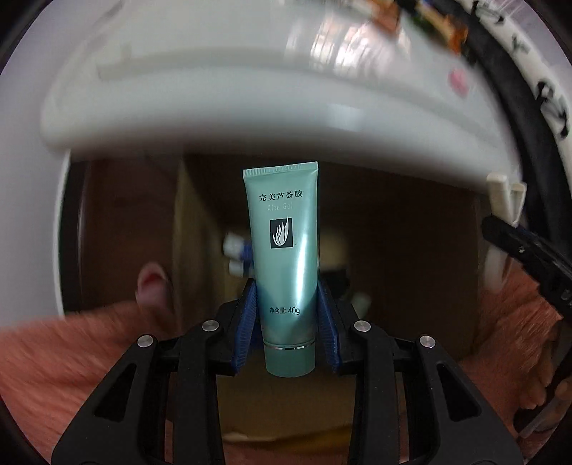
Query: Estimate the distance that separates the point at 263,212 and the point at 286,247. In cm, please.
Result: 2.1
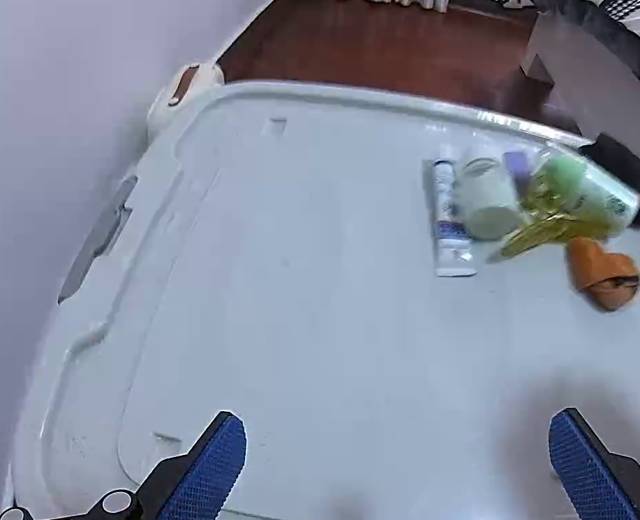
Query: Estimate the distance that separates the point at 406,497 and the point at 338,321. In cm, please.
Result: 11.1
